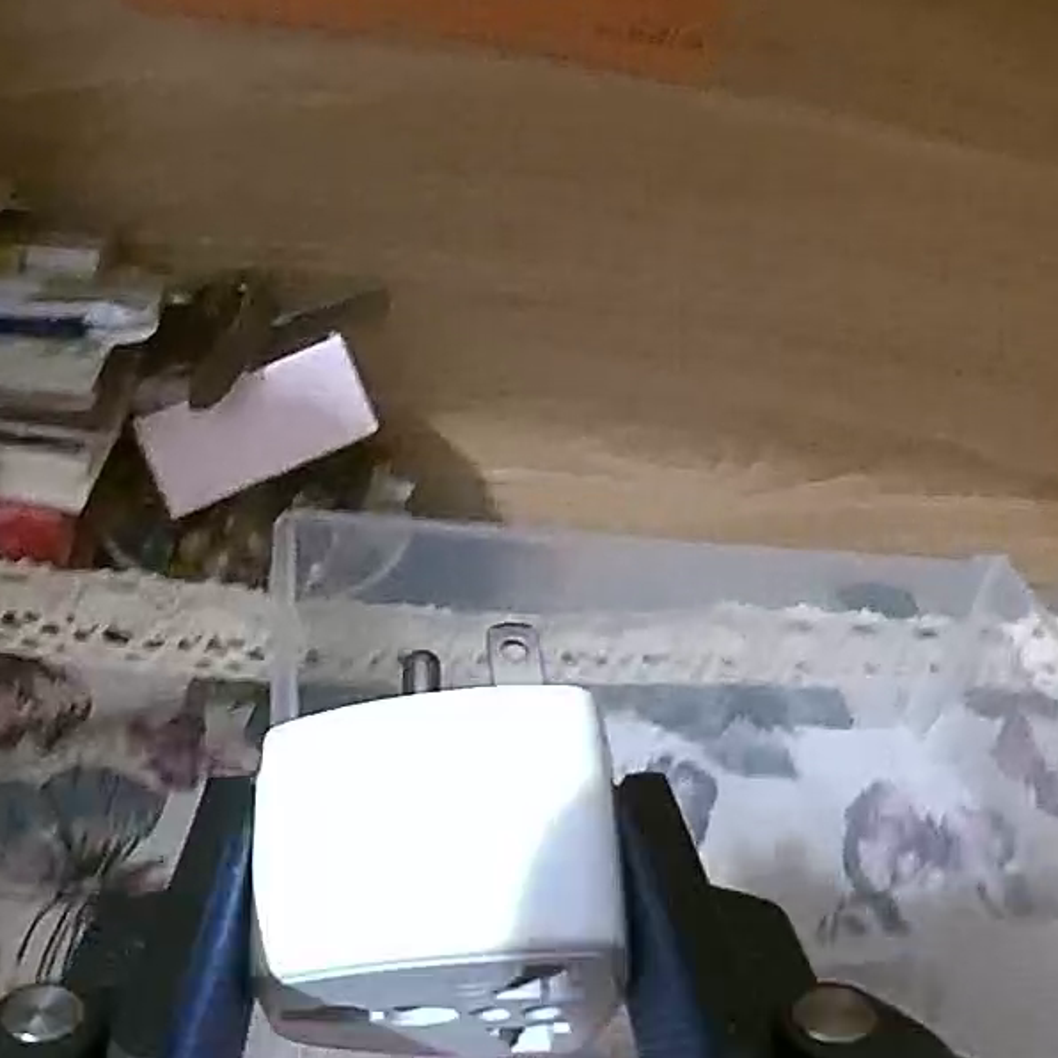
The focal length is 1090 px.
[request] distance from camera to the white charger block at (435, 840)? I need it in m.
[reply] Somewhere near 0.100 meters.
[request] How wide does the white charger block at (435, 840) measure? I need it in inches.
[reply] Somewhere near 1.4 inches.
